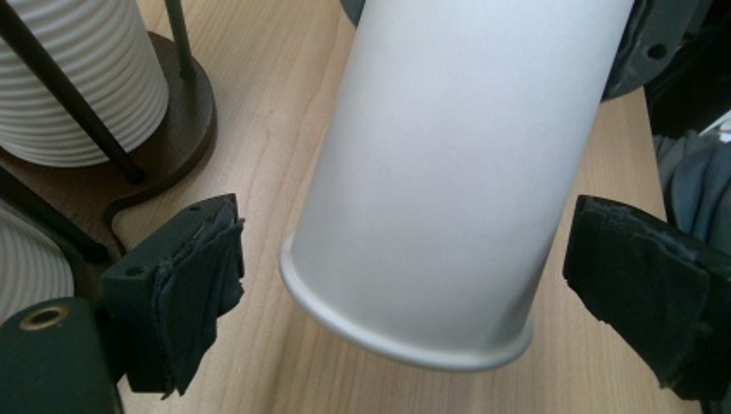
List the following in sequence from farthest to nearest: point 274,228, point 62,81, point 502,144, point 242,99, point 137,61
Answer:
point 242,99, point 274,228, point 137,61, point 62,81, point 502,144

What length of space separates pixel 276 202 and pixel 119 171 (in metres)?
0.069

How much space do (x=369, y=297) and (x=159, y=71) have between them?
0.166 metres

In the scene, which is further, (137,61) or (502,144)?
(137,61)

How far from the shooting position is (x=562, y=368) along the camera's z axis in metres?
0.186

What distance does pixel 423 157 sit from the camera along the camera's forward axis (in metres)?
0.063

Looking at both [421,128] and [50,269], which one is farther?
[50,269]

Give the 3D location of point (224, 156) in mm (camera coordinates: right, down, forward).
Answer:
(-73, -27, 195)

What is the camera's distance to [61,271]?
0.458ft

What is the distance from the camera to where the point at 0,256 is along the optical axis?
109 millimetres

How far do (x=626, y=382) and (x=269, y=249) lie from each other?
0.192 metres

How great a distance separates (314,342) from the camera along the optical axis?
0.167 meters

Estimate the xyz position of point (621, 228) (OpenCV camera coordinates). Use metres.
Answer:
(0.050, 0.004, 0.073)

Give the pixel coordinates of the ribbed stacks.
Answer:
(76, 78)

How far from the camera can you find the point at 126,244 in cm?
16.8

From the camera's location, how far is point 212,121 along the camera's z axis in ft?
0.642

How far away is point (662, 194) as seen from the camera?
26.3 centimetres

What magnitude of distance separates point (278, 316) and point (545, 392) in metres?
0.132

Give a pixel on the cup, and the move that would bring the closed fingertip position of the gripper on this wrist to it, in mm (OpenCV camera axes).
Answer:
(457,173), offset (5, -7, -50)
